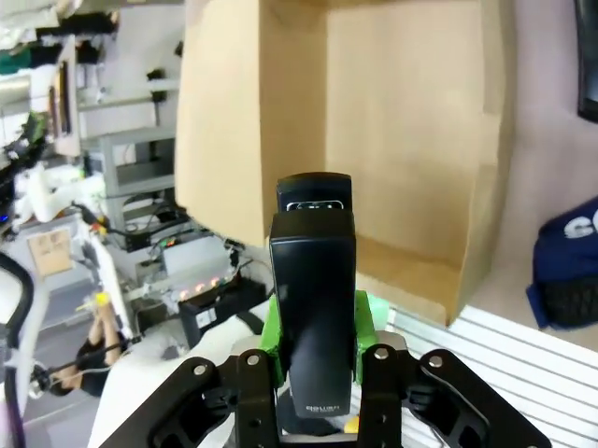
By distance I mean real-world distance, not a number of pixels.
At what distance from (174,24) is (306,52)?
2320 mm

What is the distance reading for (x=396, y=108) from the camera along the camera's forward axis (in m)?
0.272

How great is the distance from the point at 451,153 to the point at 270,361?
0.217 metres

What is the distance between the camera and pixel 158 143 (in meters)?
2.115

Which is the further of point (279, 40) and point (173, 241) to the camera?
point (173, 241)

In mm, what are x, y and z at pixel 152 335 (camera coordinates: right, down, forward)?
(-976, 700, 2053)

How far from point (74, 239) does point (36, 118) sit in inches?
94.15

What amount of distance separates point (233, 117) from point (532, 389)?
1.676ft

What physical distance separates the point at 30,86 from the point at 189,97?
16.872ft

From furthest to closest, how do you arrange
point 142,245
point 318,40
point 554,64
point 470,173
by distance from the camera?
point 142,245, point 318,40, point 470,173, point 554,64

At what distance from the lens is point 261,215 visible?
0.304 m

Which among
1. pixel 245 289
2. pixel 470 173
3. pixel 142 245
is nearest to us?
pixel 470 173

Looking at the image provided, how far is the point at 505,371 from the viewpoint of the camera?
0.389 meters

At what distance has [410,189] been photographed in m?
0.283

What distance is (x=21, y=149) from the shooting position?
1.019 ft

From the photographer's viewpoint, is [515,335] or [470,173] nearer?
[470,173]

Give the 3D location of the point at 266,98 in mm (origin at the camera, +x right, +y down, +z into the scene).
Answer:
(-28, -112, 273)

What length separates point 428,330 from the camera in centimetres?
47.0

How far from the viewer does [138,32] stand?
94.32 inches

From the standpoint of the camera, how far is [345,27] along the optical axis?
0.280 metres

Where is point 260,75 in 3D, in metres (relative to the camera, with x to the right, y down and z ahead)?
(-0.033, -0.129, 0.261)

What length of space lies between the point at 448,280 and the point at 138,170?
1.996 meters

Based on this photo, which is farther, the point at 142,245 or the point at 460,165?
the point at 142,245
